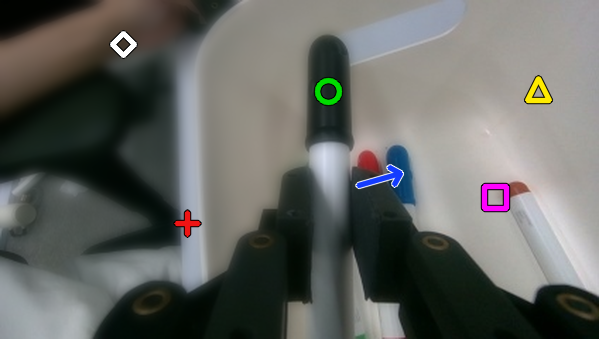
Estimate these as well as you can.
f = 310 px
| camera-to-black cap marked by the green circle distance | 0.11 m |
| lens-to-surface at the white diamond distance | 0.31 m |
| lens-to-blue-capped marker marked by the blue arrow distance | 0.22 m |
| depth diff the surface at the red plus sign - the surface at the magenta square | 0.05 m |
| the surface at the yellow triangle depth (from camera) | 0.18 m |
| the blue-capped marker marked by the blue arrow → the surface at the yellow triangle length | 0.09 m |
